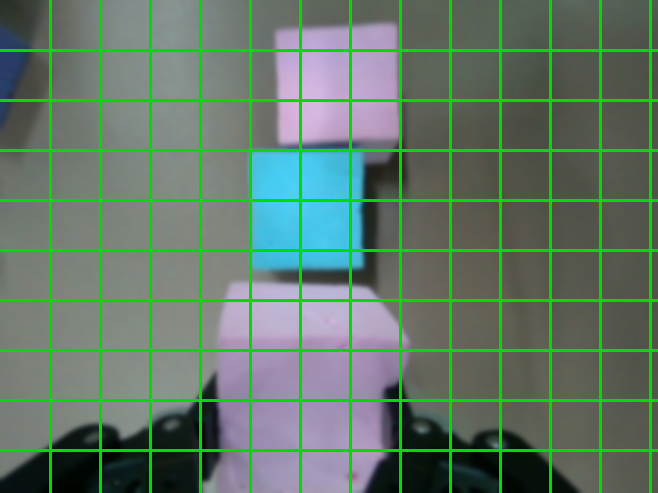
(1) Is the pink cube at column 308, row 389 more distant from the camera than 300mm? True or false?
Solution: False.
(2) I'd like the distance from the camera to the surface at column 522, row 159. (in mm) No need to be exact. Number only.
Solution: 274
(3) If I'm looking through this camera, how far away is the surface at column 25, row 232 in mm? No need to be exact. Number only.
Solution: 249
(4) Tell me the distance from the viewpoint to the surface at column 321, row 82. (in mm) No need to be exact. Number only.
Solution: 204
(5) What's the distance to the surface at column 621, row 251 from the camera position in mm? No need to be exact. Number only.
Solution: 281
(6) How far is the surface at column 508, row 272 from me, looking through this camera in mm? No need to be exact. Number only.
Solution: 274
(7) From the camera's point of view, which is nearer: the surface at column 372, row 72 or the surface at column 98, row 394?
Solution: surface at column 372, row 72
